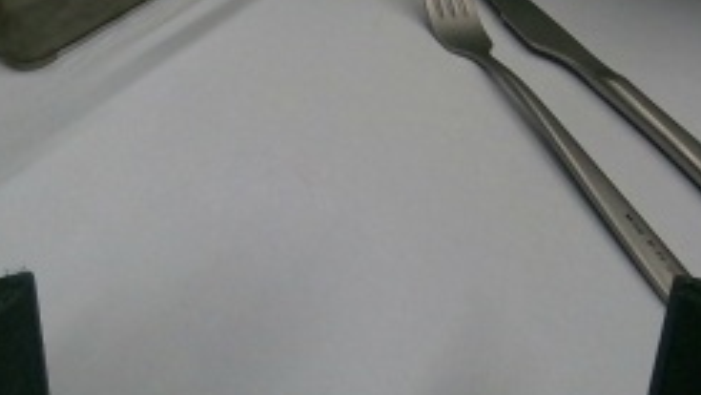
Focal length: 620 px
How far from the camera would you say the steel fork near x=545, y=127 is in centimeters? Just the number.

23.5

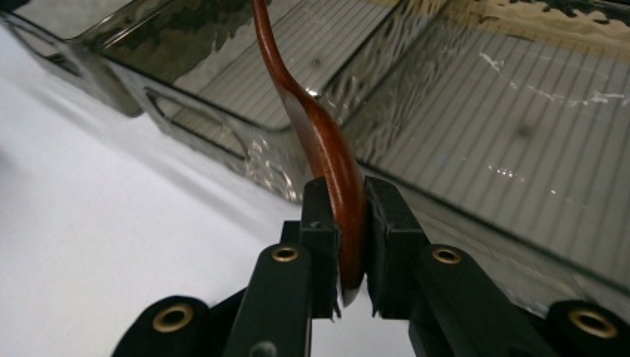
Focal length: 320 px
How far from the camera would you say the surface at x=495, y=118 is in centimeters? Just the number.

23.7

